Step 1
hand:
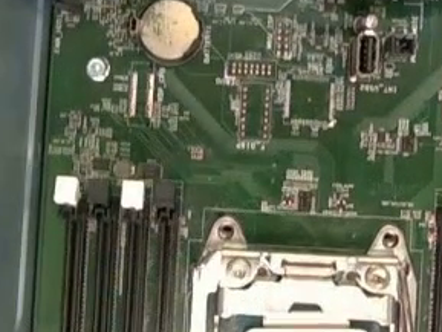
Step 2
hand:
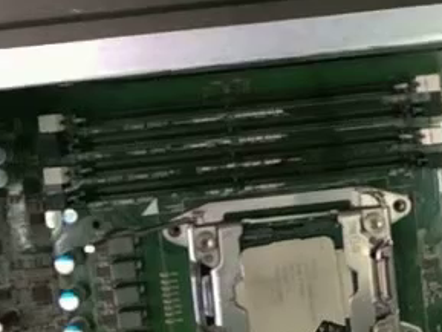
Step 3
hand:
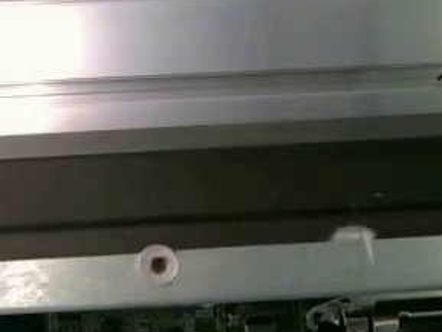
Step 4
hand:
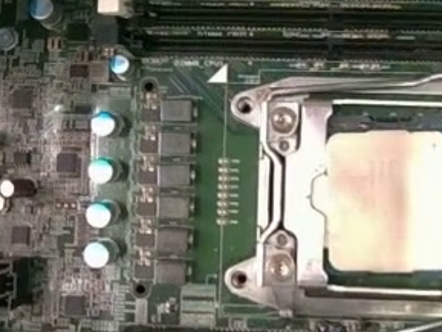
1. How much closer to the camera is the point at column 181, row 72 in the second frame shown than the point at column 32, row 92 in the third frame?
0.134 metres.
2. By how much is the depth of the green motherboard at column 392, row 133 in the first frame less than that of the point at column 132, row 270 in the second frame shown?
0.048 metres.
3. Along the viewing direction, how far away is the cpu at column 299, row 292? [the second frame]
0.250 metres.
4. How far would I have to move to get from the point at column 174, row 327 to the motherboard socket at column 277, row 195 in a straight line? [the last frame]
0.054 metres.
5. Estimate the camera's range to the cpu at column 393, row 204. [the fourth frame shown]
0.185 metres.
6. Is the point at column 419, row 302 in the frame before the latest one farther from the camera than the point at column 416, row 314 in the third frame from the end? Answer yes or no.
No.
